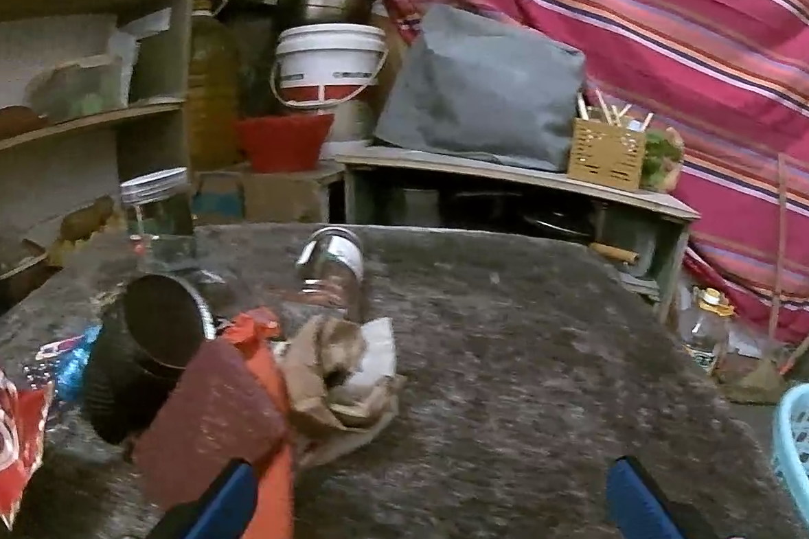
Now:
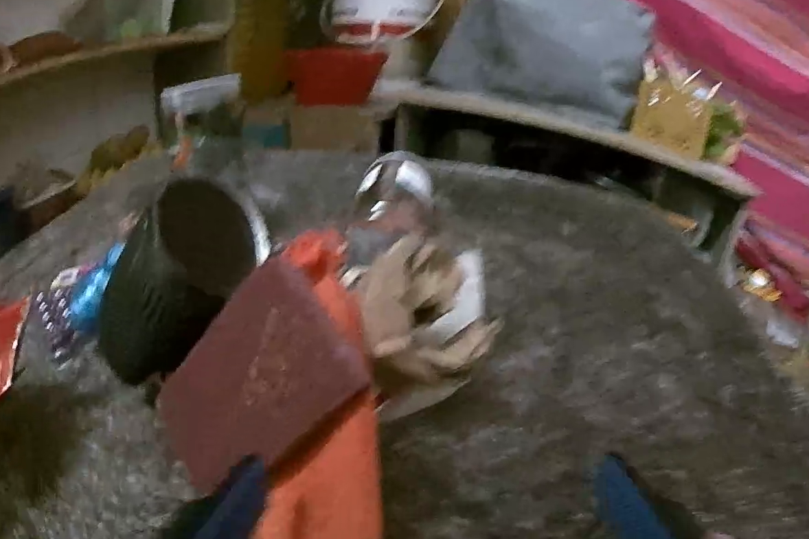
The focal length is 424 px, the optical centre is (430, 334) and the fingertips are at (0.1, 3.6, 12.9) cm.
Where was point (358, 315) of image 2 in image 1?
[283, 381]
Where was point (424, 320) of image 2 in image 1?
[334, 382]
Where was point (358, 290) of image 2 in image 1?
[285, 359]
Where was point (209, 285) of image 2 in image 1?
[167, 361]
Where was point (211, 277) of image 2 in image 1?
[168, 355]
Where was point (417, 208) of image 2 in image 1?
[347, 278]
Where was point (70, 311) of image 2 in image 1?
[56, 382]
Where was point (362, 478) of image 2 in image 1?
[279, 503]
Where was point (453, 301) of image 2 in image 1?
[360, 364]
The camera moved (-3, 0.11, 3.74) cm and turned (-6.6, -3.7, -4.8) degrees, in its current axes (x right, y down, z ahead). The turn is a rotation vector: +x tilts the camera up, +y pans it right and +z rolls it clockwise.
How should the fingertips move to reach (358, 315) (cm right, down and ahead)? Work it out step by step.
In image 1: (283, 381)
Lens distortion: too large to triangulate
Depth by eye ~ 14.4 cm
Right of the camera = (x - centre x) * depth / focal length = (358 - 430) * 14.4 / 424 = -2.4 cm
Down from the camera = (y - centre y) * depth / focal length = (315 - 334) * 14.4 / 424 = -0.6 cm
From the fingertips = (right, down, depth) - fingertips = (-2.4, -0.6, 14.4) - (0.1, 3.6, 12.9) = (-2.5, -4.2, 1.5) cm
Is that point where the fingertips would close? no
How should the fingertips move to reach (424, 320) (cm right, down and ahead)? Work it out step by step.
In image 1: (334, 382)
Lens distortion: small
Without the rotation = (334, 382) rotated by (6.6, 3.7, 4.8) degrees = (361, 326)
Parallax in x = 361 - 424 = -63 px
Pixels from centre = 361 - 430 = -69 px
Depth = (focal length * move right - pixels from centre * move ahead) / parallax = (424 * (-3) - (-69) * 3.74) / (-63) = (-1272 - (-258.06)) / (-63) = -1013.94 / (-63) = 16.1 cm
Right of the camera = (x - centre x) * depth / focal length = (424 - 430) * 16.1 / 424 = -0.2 cm
Down from the camera = (y - centre y) * depth / focal length = (320 - 334) * 16.1 / 424 = -0.5 cm
From the fingertips = (right, down, depth) - fingertips = (-0.2, -0.5, 16.1) - (0.1, 3.6, 12.9) = (-0.3, -4.1, 3.2) cm
Is that point where the fingertips would close? no
